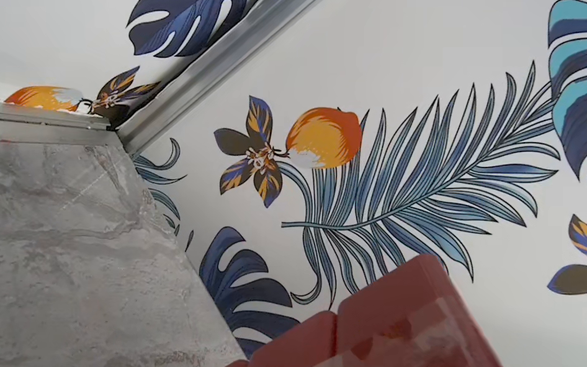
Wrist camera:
I'd like to know how much farther point (406, 95) is than point (20, 97) from where the camera is. I need it in centimetres.
12.0 cm
I'd like to know how much farther point (236, 172) is than point (117, 184) from where the camera is. I need it in centimetres.
10.4 cm
I'd like to know how much farther point (202, 205) is than point (105, 135) from where the camera is. I need it in centimetres.
7.7 cm
Checking: how far is point (519, 320) from my camera right now, in centimetres?
46.2 cm
How far is point (406, 95) to point (117, 184), in centimetres?
32.3 cm
